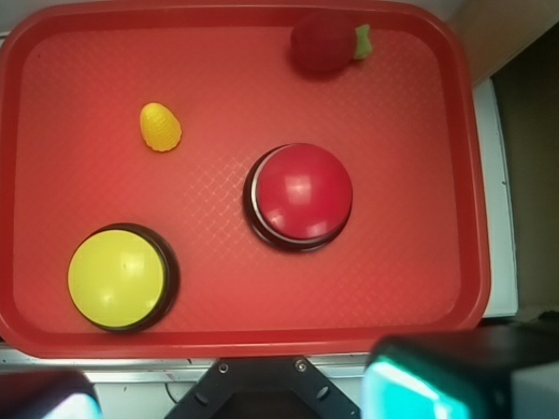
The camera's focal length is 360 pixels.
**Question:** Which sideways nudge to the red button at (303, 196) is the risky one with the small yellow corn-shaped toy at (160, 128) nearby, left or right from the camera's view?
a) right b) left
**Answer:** b

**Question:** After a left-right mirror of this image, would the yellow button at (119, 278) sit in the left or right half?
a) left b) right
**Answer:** b

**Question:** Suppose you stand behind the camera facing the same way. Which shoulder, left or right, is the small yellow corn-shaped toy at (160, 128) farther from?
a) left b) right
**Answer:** b

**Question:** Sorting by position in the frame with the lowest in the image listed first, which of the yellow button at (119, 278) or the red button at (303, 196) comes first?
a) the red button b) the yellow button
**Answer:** b

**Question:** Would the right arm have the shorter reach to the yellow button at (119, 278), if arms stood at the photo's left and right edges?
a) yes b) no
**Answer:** b

